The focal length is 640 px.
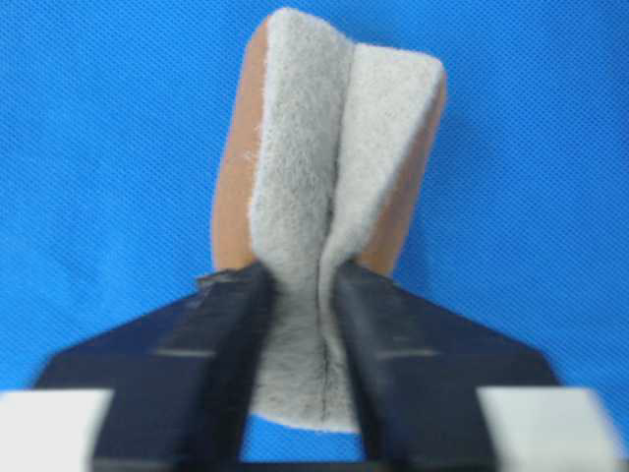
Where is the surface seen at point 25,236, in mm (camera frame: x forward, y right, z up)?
(190, -85, 3)

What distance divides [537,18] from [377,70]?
0.075 m

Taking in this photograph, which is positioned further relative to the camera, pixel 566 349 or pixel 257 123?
pixel 566 349

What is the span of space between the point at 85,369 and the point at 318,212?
85mm

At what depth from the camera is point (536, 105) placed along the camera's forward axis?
20.3cm

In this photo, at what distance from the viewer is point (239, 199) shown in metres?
0.159

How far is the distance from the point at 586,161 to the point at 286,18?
108 millimetres

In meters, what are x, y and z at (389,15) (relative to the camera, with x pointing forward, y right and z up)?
(0.202, 0.025, 0.073)

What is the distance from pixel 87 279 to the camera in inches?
7.49

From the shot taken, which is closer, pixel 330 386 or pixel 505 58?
pixel 330 386

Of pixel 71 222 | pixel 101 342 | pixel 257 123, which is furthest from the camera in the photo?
pixel 71 222

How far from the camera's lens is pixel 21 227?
7.49 inches

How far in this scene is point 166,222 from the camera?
19.3cm

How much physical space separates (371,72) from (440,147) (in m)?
0.047

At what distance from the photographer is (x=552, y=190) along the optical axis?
201 mm

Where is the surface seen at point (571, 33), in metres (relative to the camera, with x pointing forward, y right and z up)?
(0.205, 0.084, 0.068)

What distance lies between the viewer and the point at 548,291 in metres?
0.199

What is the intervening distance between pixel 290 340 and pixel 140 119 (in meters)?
0.086

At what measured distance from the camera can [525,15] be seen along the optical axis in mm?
204

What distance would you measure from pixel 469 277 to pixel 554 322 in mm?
30

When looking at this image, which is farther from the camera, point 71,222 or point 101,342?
point 71,222

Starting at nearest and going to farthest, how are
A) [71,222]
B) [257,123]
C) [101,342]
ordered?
[101,342], [257,123], [71,222]

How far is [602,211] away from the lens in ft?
0.662
